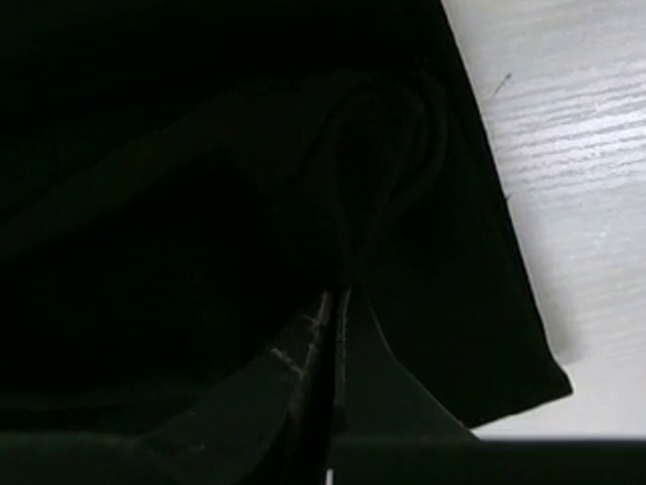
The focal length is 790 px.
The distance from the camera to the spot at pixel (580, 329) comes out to 235 mm.
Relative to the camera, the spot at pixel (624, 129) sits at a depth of 200 mm.
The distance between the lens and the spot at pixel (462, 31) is 186 mm.
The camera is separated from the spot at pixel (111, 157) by 197 mm.
